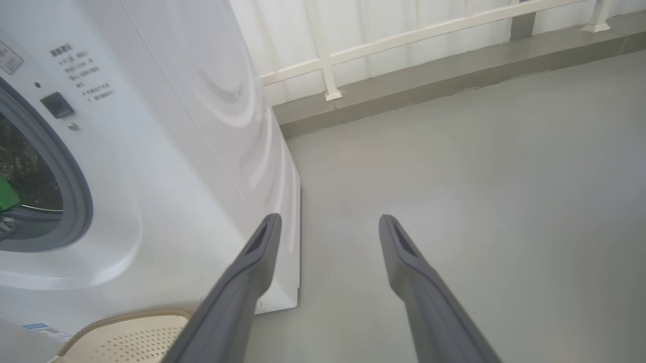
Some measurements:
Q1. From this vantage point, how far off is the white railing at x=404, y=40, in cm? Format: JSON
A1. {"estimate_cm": 100.2}

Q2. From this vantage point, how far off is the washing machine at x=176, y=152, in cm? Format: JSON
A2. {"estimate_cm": 25.1}

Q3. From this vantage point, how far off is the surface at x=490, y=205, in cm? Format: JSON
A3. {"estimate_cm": 57.3}

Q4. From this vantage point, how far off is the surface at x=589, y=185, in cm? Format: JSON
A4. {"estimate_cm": 53.5}

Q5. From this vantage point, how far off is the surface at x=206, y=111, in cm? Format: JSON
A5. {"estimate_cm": 31.4}

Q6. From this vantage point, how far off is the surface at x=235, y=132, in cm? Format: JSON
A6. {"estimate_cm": 38.9}

